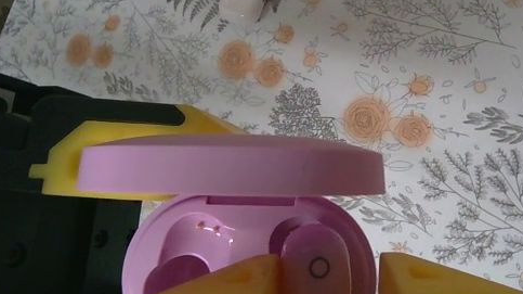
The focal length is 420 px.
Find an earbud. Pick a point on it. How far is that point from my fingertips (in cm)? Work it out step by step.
Where the fingertips would meet: at (330, 272), depth ≈ 9.3 cm
Earbud: at (315, 260), depth ≈ 9.1 cm
Forward = object depth - fingertip depth = 9.1 - 9.3 = -0.2 cm
Right of the fingertips ≈ -0.3 cm
Down from the fingertips ≈ -0.3 cm
Total distance = √(forward² + right² + down²) = √((-0.2)² + (-0.3)² + (-0.3)²) = 0.5 cm
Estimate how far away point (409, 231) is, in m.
0.345
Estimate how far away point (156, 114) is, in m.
0.111
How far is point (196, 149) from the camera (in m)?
0.067
